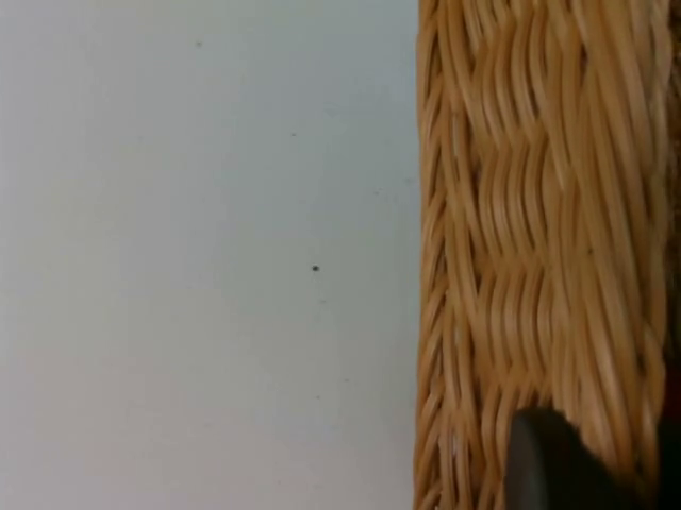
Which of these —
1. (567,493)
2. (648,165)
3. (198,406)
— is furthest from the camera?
(198,406)

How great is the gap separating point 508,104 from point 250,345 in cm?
13.7

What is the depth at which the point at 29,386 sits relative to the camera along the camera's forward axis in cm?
20.9

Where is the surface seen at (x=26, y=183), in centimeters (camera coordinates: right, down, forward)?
(-10.5, -2.8, 21.7)

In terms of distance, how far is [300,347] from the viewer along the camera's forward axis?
25.2cm

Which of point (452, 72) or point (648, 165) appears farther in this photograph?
point (452, 72)

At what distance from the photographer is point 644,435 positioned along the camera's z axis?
108mm

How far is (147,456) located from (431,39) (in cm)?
16.0

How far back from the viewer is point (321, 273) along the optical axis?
260 mm

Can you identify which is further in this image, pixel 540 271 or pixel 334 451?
pixel 334 451

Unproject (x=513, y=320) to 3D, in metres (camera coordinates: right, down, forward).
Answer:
(0.037, 0.012, 0.143)

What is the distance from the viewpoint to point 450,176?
0.17 m

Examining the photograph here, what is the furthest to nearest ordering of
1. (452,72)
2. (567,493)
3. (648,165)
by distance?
(452,72), (648,165), (567,493)

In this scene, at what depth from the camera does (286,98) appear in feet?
0.87

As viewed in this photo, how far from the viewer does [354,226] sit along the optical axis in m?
0.27

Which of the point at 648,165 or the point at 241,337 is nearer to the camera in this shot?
the point at 648,165

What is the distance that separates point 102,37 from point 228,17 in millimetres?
50

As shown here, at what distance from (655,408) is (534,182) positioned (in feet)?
0.18

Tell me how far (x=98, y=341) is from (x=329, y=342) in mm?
85

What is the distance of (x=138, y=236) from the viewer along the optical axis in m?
0.23

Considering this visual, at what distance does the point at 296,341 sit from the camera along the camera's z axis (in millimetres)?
252

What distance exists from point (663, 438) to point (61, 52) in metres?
0.22

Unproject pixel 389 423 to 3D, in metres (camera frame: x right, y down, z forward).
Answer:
(0.018, 0.062, 0.257)
